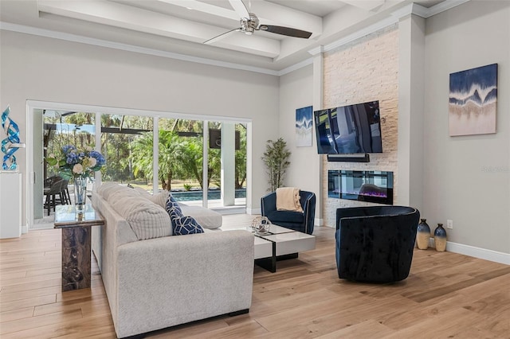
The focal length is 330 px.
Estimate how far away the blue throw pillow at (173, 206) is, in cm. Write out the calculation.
Endpoints: (169, 194), (182, 217)
Physical span ≈ 21.8 cm
Apparent span = √((182 − 169)² + (217 − 194)²) = 26 px
Depth = focal length × physical span / apparent span = 330 × 21.8 / 26 = 276.7 cm
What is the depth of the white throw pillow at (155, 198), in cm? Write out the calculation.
Endpoints: (141, 191), (165, 205)
Physical span ≈ 26.2 cm
Apparent span = √((165 − 141)² + (205 − 191)²) = 28 px
Depth = focal length × physical span / apparent span = 330 × 26.2 / 28 = 308.8 cm
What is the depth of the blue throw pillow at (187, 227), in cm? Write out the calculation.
Endpoints: (172, 231), (203, 228)
Physical span ≈ 24.2 cm
Apparent span = √((203 − 172)² + (231 − 228)²) = 31 px
Depth = focal length × physical span / apparent span = 330 × 24.2 / 31 = 257.6 cm
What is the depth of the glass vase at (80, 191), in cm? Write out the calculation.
Endpoints: (80, 176), (80, 210)
Physical span ≈ 34.7 cm
Apparent span = 210 − 176 = 34 px
Depth = focal length × physical span / apparent span = 330 × 34.7 / 34 = 336.8 cm
